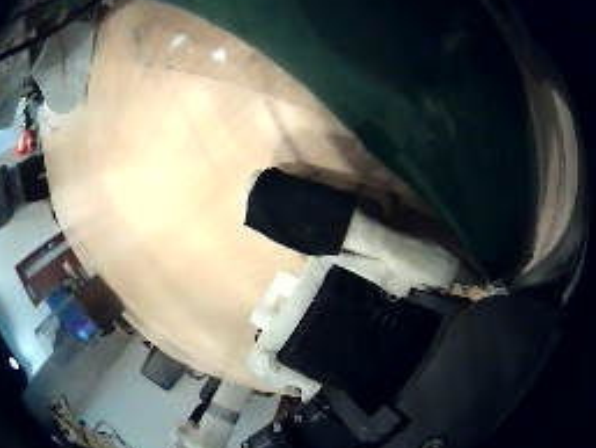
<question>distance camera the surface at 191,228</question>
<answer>About 7.1 cm.</answer>
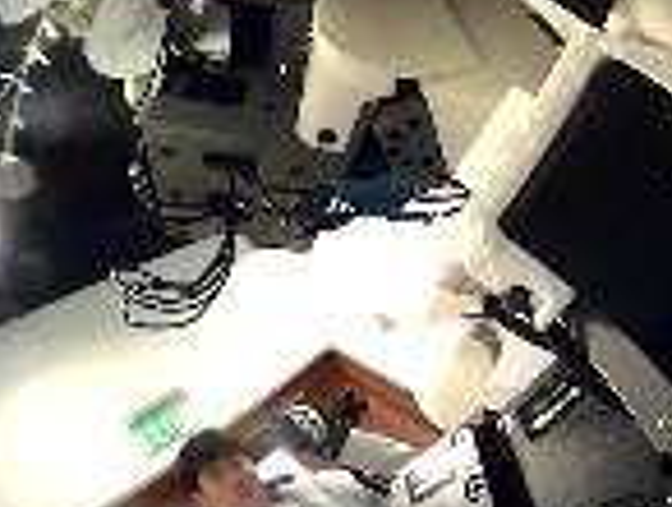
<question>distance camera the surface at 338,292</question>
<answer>About 226.3 cm.</answer>
